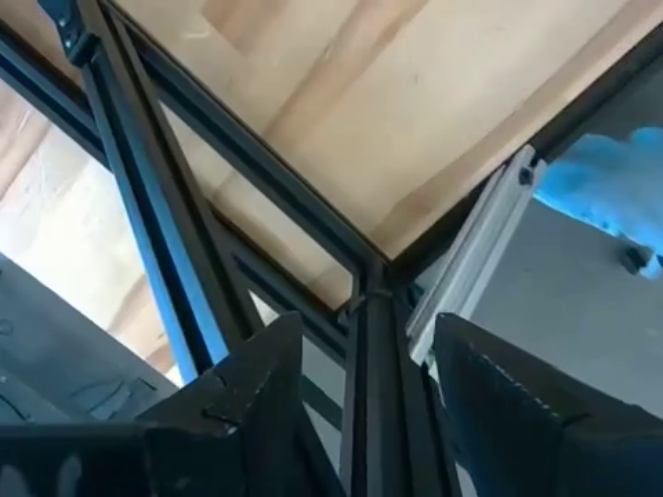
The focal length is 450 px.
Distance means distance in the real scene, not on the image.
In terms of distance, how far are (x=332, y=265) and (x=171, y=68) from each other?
0.503ft

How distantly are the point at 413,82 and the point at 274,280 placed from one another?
0.148 meters

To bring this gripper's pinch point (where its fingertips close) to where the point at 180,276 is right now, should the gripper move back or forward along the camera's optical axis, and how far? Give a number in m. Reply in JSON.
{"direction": "forward", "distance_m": 0.033}

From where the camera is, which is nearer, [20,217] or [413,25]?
[413,25]

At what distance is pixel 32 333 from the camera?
1232 millimetres

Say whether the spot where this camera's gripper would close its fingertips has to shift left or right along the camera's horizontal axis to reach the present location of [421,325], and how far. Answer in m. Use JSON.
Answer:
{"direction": "right", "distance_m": 0.034}

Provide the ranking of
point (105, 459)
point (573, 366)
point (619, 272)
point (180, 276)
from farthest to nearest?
point (573, 366) > point (619, 272) > point (180, 276) > point (105, 459)

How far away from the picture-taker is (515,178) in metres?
0.261

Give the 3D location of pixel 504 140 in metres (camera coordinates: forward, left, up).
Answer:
(0.267, -0.103, 0.065)

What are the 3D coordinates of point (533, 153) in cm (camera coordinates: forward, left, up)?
(26.9, -12.2, 5.7)

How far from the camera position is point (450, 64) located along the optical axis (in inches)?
9.97

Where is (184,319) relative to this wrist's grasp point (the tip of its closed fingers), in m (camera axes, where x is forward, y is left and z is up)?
(0.027, 0.054, -0.002)

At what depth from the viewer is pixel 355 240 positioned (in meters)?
0.281

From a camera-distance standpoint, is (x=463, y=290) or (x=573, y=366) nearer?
(x=463, y=290)

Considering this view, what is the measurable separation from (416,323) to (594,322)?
121.5 centimetres

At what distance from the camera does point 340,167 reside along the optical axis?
0.917 feet

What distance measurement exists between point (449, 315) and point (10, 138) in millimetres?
310

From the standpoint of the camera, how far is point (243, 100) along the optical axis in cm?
26.8

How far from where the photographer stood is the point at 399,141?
271 mm

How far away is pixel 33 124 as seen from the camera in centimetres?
28.1

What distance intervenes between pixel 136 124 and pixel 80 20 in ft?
0.249

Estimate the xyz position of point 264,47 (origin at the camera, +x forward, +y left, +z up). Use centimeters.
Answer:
(25.6, 3.8, 11.5)

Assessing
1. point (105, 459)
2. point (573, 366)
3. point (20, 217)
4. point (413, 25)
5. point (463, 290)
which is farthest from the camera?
point (573, 366)

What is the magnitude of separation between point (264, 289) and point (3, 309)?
4.149 ft

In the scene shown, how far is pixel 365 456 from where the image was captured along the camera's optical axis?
0.149 metres

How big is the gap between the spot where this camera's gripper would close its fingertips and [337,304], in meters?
0.205

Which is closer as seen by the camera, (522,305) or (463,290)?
(463,290)
